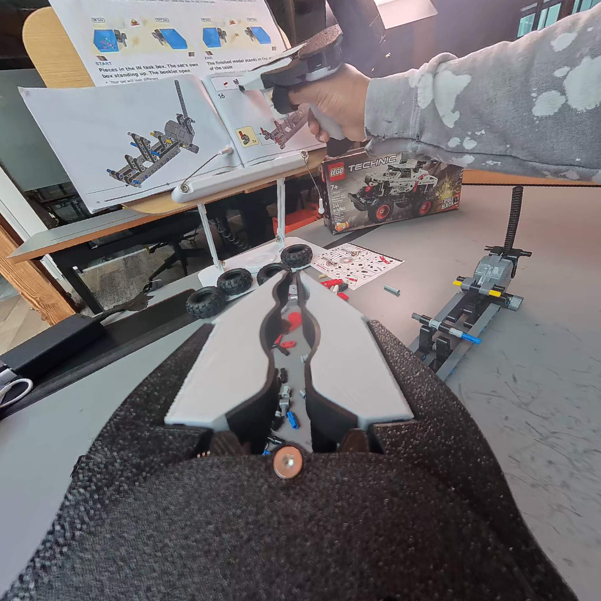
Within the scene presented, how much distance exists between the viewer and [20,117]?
236.6 centimetres

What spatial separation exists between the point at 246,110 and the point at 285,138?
63mm

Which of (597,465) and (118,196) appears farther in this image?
(118,196)

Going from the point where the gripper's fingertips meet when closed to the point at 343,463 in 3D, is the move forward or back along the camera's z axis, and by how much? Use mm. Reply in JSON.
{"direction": "back", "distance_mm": 101}

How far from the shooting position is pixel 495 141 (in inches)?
9.59

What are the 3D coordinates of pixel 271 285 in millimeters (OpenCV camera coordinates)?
(-14, -7, 119)

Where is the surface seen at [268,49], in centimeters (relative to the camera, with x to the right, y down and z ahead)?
(-4.9, -38.3, 38.5)

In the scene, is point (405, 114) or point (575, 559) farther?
point (405, 114)

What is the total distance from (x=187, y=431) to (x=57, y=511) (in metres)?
0.221

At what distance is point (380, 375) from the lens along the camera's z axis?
0.247 ft

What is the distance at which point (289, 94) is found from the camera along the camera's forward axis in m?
0.325

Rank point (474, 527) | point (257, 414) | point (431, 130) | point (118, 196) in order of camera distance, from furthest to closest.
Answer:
1. point (118, 196)
2. point (431, 130)
3. point (257, 414)
4. point (474, 527)

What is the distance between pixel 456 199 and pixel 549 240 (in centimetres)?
19.3

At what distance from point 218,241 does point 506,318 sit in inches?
101.64

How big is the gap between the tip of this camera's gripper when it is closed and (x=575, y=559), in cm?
19.5

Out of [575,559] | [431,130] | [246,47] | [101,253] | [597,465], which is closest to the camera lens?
[575,559]

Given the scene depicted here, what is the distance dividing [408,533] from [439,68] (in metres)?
0.357

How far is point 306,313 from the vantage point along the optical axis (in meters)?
0.105

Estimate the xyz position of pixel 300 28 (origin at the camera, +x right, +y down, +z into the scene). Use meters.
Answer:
(0.006, -3.607, 3.349)

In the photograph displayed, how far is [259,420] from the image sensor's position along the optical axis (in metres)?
0.070

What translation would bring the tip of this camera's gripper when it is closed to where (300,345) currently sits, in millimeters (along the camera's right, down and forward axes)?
(1, 64, 129)

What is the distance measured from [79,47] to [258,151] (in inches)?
8.43

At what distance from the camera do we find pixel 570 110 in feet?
0.656

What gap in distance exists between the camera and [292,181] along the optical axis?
1885 millimetres

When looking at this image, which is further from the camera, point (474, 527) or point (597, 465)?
point (597, 465)

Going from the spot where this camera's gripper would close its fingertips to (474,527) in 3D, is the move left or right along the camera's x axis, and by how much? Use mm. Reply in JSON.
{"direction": "right", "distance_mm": 30}

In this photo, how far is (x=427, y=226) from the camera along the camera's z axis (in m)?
0.478
